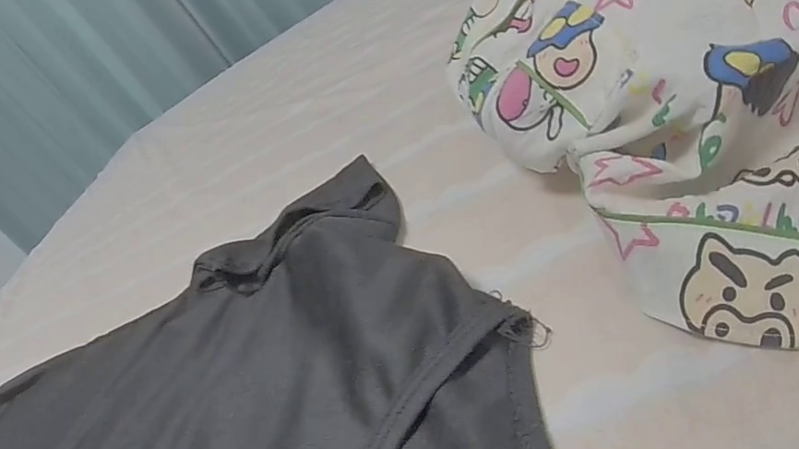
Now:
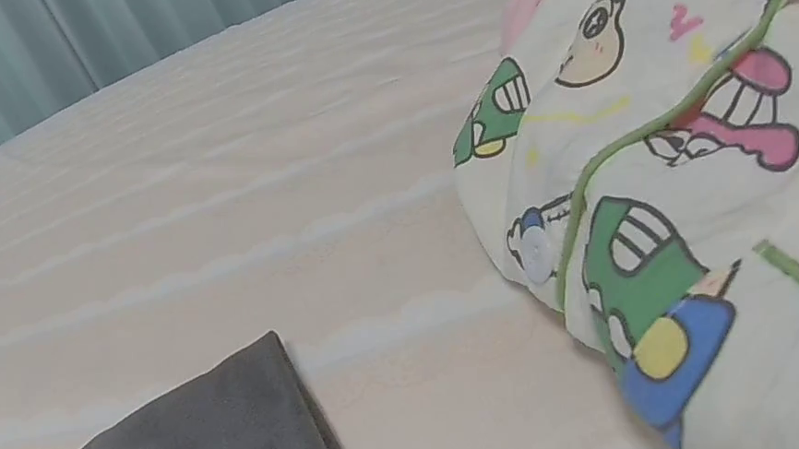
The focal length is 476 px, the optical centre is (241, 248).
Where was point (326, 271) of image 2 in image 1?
[391, 131]
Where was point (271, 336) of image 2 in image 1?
[361, 156]
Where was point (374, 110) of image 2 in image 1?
[428, 47]
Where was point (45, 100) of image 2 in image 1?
[187, 79]
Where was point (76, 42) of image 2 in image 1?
[207, 27]
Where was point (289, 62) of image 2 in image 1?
[380, 23]
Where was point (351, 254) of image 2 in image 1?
[404, 121]
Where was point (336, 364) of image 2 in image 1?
[391, 163]
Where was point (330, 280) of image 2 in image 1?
[392, 134]
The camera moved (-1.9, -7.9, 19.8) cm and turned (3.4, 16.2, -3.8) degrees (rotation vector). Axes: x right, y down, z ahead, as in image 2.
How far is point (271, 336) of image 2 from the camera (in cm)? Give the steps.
Same point in image 1: (361, 156)
Lens distortion: small
With the camera's turn undone = (361, 156) rotated by (-3.4, -16.2, 3.8) degrees = (228, 191)
Parallax in y = 191 − 336 = -145 px
Pixels from centre = 191 − 248 = -57 px
Depth = (focal length × move down − pixels from centre × move ahead) / parallax = (476 × (-7.9) − (-57) × 19.8) / (-145) = (-3760.4 − (-1128.6)) / (-145) = -2631.8 / (-145) = 18.2 cm
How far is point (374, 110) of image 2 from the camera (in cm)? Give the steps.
Same point in image 1: (428, 47)
Lens distortion: too large to triangulate
Depth ≈ 30.9 cm
